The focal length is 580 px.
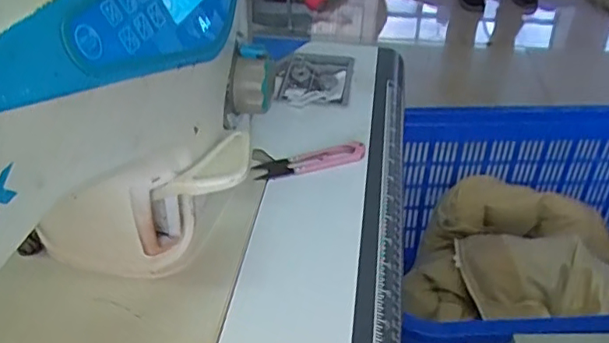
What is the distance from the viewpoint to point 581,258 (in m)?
1.048

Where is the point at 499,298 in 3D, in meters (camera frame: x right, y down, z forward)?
(0.347, 0.225, 1.026)

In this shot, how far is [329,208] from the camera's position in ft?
1.521

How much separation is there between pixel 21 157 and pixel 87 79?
0.042 meters

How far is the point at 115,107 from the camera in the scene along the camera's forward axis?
25.5 centimetres

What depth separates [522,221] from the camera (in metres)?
1.230

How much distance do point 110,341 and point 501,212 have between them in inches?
40.12

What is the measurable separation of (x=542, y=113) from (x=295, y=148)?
0.706 meters

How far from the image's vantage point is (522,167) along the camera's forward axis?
1.223m

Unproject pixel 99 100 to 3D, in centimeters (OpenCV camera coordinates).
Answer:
(-8.5, -3.0, 23.9)

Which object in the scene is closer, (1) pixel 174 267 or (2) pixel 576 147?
(1) pixel 174 267

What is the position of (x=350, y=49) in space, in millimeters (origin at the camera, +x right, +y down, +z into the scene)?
(54, -143, 678)

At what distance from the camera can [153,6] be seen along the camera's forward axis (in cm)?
27.8

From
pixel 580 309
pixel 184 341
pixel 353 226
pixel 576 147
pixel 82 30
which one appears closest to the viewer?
pixel 82 30

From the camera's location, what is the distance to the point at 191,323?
1.218 feet

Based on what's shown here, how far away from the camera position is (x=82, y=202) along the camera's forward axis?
355 mm

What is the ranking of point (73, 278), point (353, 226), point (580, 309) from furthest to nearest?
point (580, 309)
point (353, 226)
point (73, 278)

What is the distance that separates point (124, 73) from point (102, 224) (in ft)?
0.496

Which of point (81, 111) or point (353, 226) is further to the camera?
point (353, 226)

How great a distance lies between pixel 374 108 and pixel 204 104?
1.045ft

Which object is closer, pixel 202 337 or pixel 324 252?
pixel 202 337

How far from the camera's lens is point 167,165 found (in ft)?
1.079

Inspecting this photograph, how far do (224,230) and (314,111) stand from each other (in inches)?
7.86
